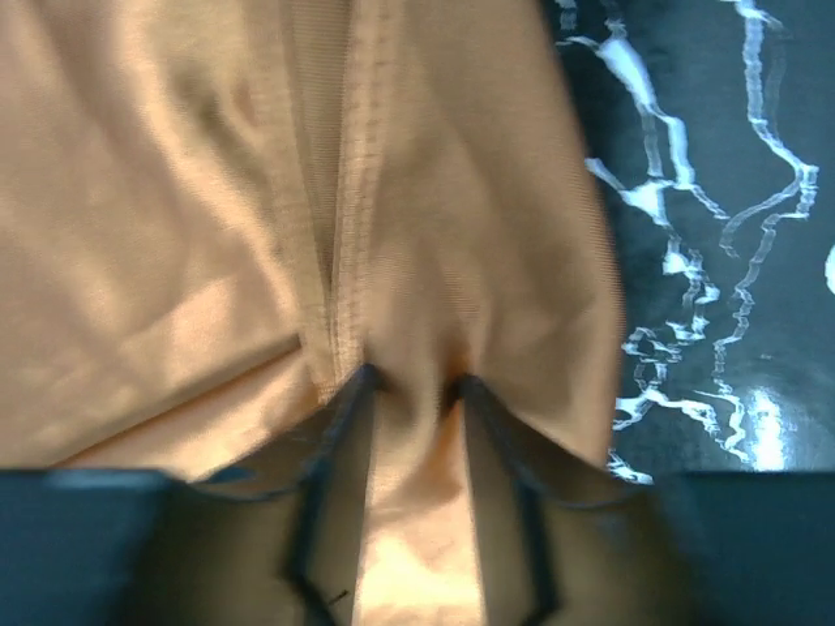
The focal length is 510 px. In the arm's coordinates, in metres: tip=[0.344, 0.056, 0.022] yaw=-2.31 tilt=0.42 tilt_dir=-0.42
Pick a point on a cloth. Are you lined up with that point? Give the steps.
Cloth: pixel (262, 196)
Where the gripper would land: (417, 383)
Error right in the image ≈ -0.044 m
Error up in the image ≈ 0.052 m
Image right, in the arm's axes = (cos(yaw), sin(yaw)) = (cos(-2.31), sin(-2.31)) = (-0.674, -0.739)
Image up, in the arm's axes = (-sin(yaw), cos(yaw)) = (0.739, -0.674)
Move = error right × image right + error up × image up = -0.044 × (-0.674, -0.739) + 0.052 × (0.739, -0.674) = (0.068, -0.003) m
Goal = tip + move = (0.344, 0.056) + (0.068, -0.003) = (0.412, 0.053) m
Length of the move = √(0.068² + (-0.003)²) = 0.068 m
Lined up (within 0.02 m)? 0.068 ≥ 0.02, so no
